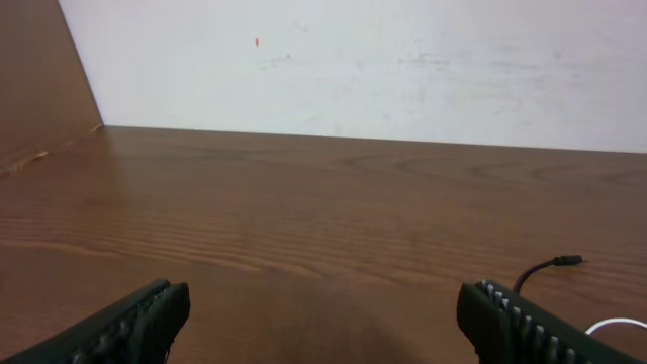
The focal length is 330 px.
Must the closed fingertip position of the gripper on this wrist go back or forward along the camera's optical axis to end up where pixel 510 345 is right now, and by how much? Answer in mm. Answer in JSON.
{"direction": "back", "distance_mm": 19}

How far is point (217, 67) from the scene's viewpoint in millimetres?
591

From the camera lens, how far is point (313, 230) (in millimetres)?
391

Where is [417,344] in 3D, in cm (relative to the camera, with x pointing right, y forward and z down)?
(7.4, 26.5, 13.1)

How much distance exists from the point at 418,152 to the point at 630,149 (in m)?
0.371

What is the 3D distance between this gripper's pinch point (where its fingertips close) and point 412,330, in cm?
21.6

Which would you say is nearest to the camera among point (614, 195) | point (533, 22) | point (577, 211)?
point (577, 211)

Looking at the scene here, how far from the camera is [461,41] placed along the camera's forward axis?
518mm

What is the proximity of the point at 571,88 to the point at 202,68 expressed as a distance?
0.632m

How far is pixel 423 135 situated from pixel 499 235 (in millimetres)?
268

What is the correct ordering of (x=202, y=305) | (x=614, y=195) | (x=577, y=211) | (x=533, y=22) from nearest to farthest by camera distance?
1. (x=202, y=305)
2. (x=577, y=211)
3. (x=614, y=195)
4. (x=533, y=22)

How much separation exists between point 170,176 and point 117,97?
0.918ft

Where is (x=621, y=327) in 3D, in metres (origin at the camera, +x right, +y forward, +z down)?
(0.252, 0.278, 0.124)

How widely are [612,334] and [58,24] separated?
86.8 cm

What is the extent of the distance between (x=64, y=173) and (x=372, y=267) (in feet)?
1.640

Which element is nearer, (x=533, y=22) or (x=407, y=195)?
(x=407, y=195)

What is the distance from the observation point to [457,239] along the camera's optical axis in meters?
0.376

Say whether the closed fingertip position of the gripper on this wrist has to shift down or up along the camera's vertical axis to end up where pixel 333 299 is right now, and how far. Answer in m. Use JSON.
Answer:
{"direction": "down", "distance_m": 0.075}

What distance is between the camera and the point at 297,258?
35.0 cm

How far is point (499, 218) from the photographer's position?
0.407 metres

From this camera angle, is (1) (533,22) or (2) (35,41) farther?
(2) (35,41)

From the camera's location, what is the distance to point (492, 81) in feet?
1.775

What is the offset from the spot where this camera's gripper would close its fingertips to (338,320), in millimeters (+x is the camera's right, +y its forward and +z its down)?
(12, 190, 86)

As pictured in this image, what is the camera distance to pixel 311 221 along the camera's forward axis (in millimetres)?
404

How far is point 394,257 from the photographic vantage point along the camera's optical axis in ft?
1.148

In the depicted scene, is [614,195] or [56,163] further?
[56,163]

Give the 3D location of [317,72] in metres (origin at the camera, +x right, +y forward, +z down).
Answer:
(-0.014, 0.573, -0.192)
